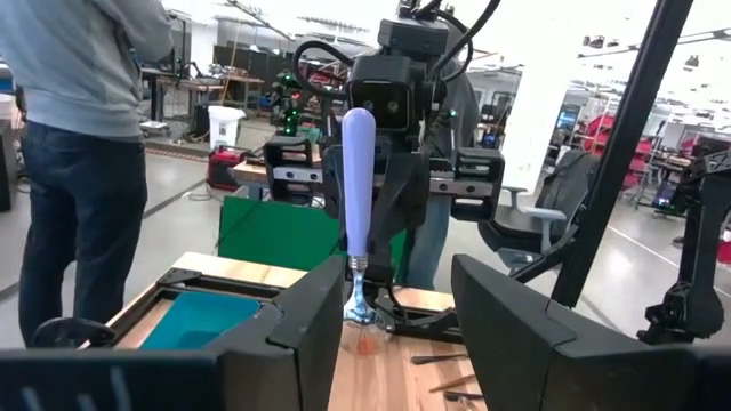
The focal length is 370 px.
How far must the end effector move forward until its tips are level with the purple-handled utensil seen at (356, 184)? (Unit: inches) ~4.4 in
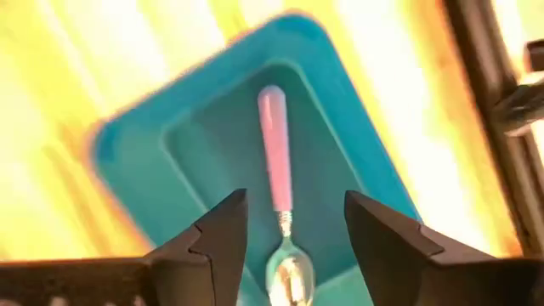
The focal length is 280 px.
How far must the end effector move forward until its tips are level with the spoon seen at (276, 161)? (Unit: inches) ~3.4 in
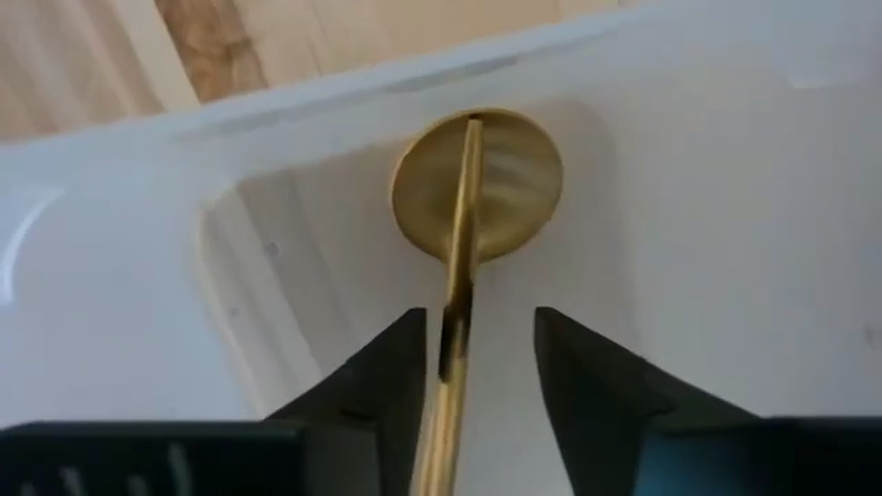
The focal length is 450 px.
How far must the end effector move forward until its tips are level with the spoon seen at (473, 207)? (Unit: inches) ~0.6 in
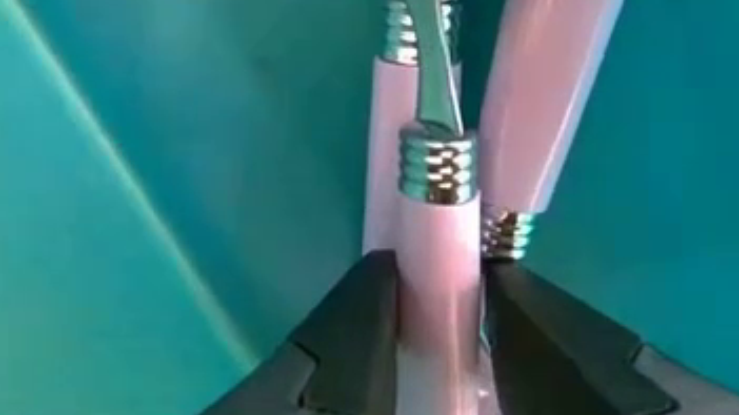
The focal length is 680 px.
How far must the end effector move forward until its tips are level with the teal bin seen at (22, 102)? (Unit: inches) ~0.5 in
